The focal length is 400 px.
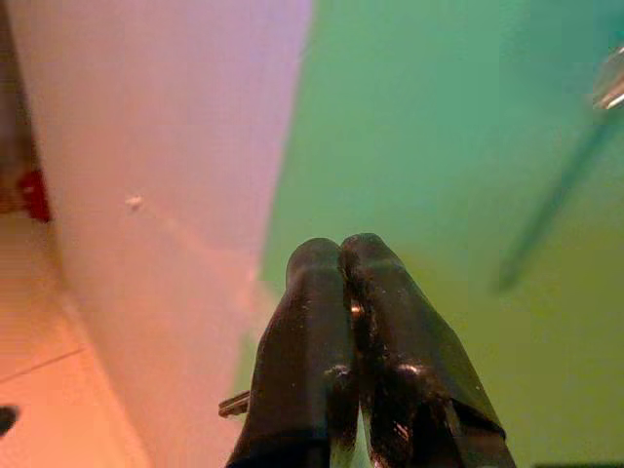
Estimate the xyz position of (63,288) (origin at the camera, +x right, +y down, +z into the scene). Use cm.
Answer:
(-46.1, 10.9, 73.1)

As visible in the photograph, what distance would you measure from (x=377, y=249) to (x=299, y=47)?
0.08 meters

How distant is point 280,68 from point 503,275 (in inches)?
4.09

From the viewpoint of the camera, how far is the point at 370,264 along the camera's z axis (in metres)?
0.08

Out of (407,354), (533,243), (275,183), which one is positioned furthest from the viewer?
(275,183)

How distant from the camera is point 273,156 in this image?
0.16 meters

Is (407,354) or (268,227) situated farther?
(268,227)

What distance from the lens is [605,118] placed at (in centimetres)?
7.5

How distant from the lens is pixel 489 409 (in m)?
0.06

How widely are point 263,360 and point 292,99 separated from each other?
10.5 cm

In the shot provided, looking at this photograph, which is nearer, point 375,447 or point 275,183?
point 375,447

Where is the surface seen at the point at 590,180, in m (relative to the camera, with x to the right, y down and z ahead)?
(0.056, -0.010, 0.079)

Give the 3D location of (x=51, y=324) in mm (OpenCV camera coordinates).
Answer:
(-619, 225, 933)

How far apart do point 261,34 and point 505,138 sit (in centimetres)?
10.0

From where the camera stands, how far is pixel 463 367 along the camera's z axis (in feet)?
0.21

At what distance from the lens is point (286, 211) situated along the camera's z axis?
161 mm

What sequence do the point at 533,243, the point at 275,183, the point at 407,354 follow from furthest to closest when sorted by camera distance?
the point at 275,183, the point at 533,243, the point at 407,354

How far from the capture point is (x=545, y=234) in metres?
0.09

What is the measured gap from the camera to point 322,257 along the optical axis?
83 mm

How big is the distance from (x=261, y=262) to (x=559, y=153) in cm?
13.2

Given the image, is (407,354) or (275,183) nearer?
(407,354)

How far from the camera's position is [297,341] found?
0.201 feet
